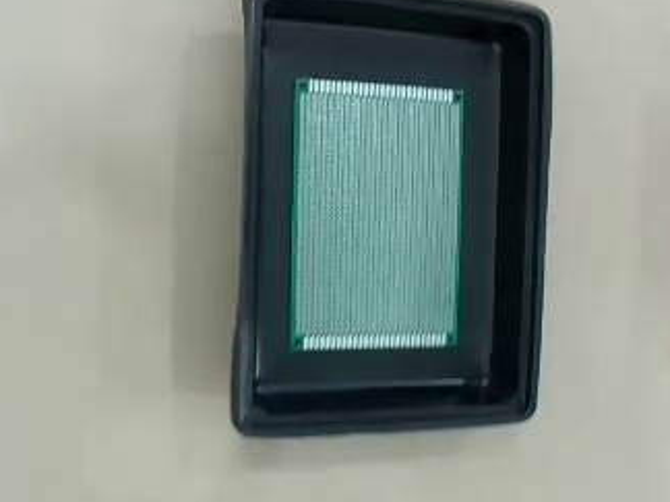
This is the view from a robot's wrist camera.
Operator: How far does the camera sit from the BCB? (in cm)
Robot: It's about 33.4 cm away.
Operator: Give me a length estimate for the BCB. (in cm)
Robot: Probably 12.2 cm.
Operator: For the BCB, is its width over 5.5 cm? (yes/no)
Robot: Yes.
